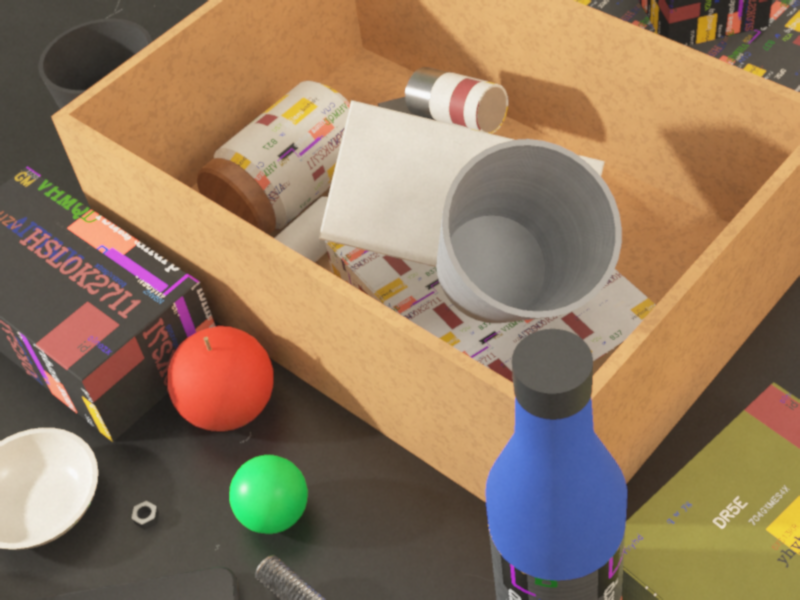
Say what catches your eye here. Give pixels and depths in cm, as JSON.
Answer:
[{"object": "cup", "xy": [526, 233], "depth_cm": 68.3}, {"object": "bowl", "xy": [43, 486], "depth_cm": 72.8}]

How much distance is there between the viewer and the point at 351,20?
0.93 metres

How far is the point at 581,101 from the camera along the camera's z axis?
822 millimetres

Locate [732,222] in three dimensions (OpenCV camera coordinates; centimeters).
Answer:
(17.1, -4.0, 64.6)

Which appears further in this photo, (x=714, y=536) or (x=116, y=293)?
(x=116, y=293)

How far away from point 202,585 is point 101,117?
0.980 feet

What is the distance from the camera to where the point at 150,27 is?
3.295 ft

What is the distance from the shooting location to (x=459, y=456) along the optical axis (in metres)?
0.68

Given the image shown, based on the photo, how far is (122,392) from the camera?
28.84 inches

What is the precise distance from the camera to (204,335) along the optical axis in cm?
72.2

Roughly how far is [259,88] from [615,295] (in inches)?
12.08

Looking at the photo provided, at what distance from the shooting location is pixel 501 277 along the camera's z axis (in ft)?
2.22

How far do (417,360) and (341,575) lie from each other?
13.1 cm

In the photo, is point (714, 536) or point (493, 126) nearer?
point (714, 536)

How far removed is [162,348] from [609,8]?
1.366ft

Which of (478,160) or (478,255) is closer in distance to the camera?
(478,160)

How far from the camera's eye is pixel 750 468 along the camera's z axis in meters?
0.65

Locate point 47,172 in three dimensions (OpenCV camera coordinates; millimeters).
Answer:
(-255, -92, 907)
